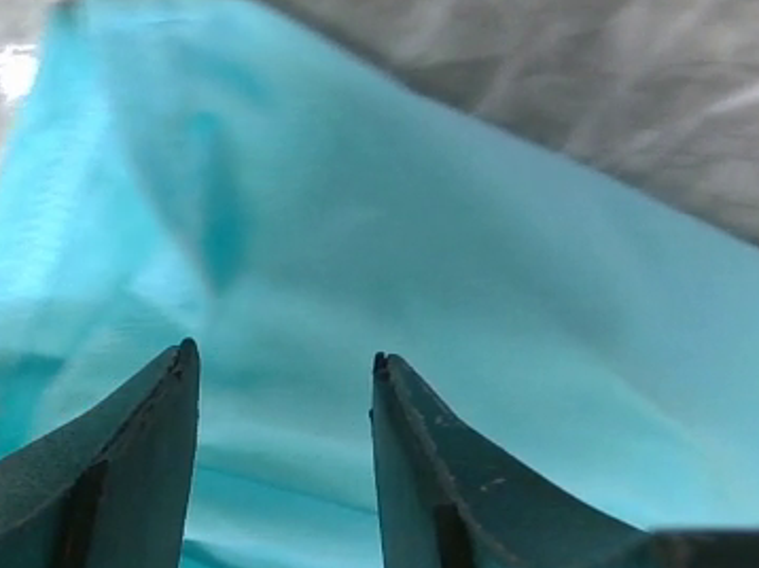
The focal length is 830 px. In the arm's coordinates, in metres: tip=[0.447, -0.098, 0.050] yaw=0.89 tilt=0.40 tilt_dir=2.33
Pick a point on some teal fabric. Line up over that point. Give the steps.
Teal fabric: pixel (219, 181)
Going straight down, the gripper lands at: (283, 299)
Error right in the picture ~ -0.012 m
Error up in the picture ~ 0.025 m
Picture right, in the arm's axes = (cos(yaw), sin(yaw)) = (cos(0.89), sin(0.89)) = (0.629, 0.777)
Picture up, in the arm's axes = (-sin(yaw), cos(yaw)) = (-0.777, 0.629)
Move = error right * picture right + error up * picture up = -0.012 * (0.629, 0.777) + 0.025 * (-0.777, 0.629) = (-0.027, 0.006) m
Goal = tip + move = (0.447, -0.098) + (-0.027, 0.006) = (0.420, -0.092) m
Distance to move = sqrt((-0.027)**2 + 0.006**2) = 0.028 m
Already lined up (within 0.02 m)? 0.028 >= 0.02, so no
